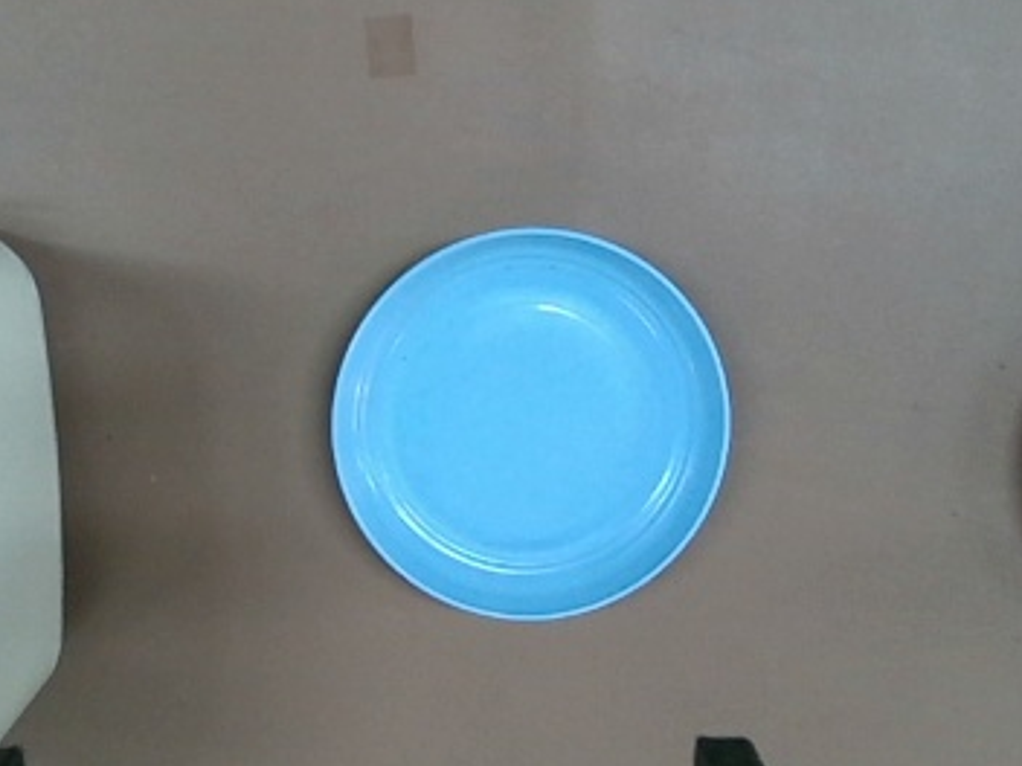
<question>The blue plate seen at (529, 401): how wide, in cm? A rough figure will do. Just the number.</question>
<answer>20</answer>
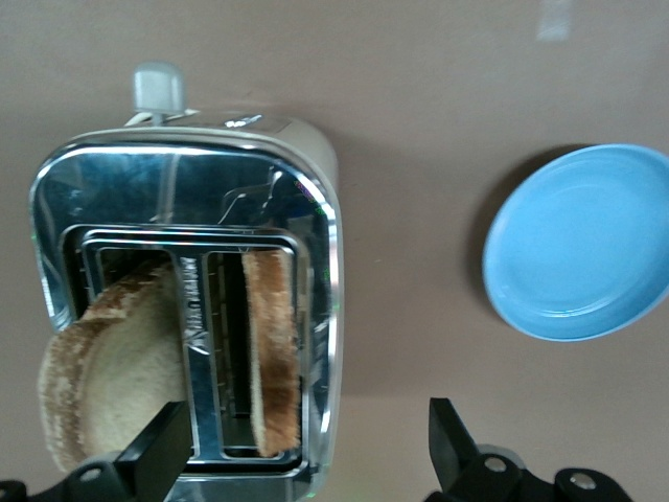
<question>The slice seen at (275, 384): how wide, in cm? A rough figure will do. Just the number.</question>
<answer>2</answer>
